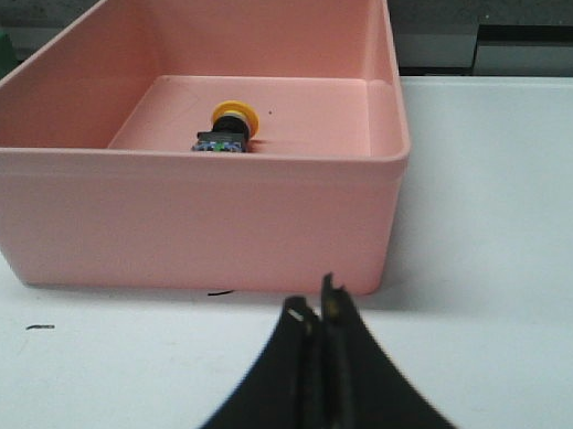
<question>Out of point column 57, row 272 and point column 298, row 378, which is closer in?</question>
<answer>point column 298, row 378</answer>
<question>Is it point column 438, row 29 or point column 378, row 393 that's farther from the camera?</question>
<answer>point column 438, row 29</answer>
<question>Can you tell how far point column 519, row 127 is from the camera? (Unit: centimetres) A rough figure will do. Spell it out.</question>
<answer>forty-seven centimetres</answer>
<question>how far is point column 294, row 172 from point column 519, row 127 in real life
(Unit: centimetres) A rough figure will do. Spell it out.</question>
<answer>twenty-nine centimetres</answer>
